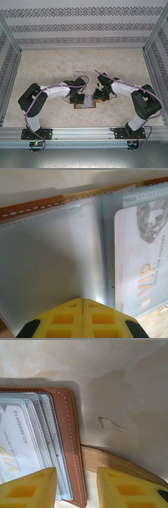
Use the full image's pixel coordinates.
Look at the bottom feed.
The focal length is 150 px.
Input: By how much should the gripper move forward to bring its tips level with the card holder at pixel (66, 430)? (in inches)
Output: 0.5 inches
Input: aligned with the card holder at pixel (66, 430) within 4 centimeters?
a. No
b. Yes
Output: b.
